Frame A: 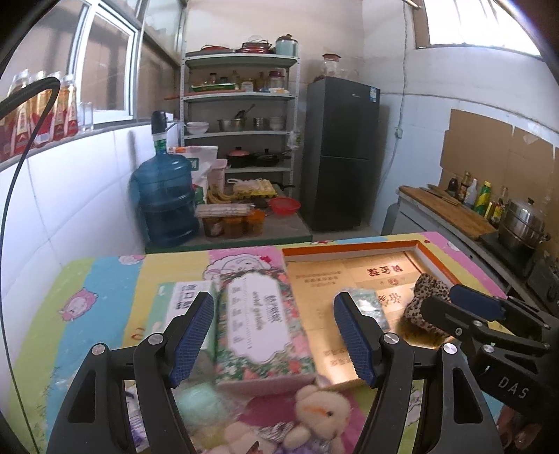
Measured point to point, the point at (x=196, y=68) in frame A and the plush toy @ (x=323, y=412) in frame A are 2.39 m apart.
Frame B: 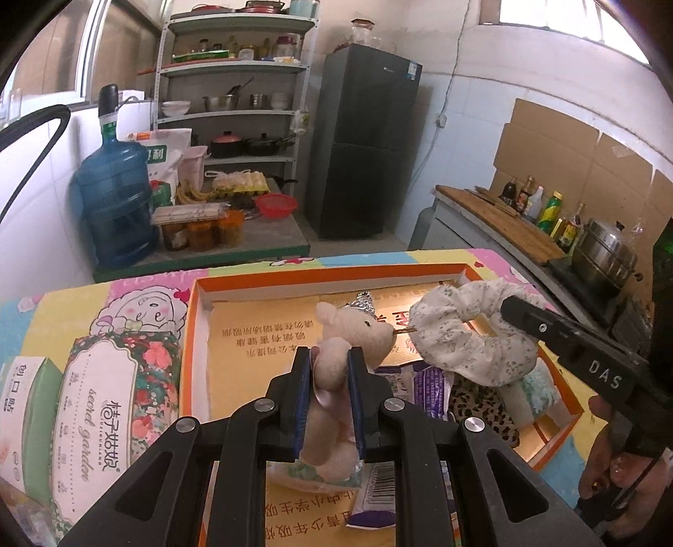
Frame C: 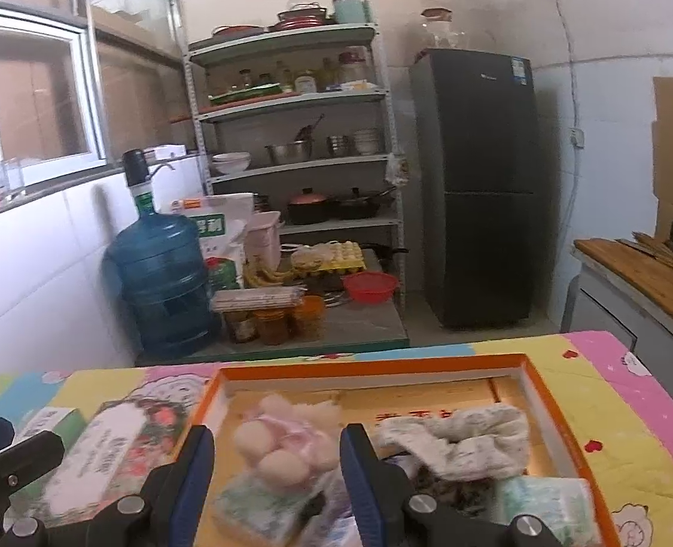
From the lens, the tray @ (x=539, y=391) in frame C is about 0.27 m away.
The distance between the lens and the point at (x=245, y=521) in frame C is 0.18 m.
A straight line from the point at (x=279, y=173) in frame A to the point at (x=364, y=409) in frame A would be 2.04 m long.
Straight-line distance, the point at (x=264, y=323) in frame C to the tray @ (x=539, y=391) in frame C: 0.81 m.
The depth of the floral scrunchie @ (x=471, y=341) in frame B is 0.15 m.
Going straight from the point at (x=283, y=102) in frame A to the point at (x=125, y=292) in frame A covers 2.19 m.
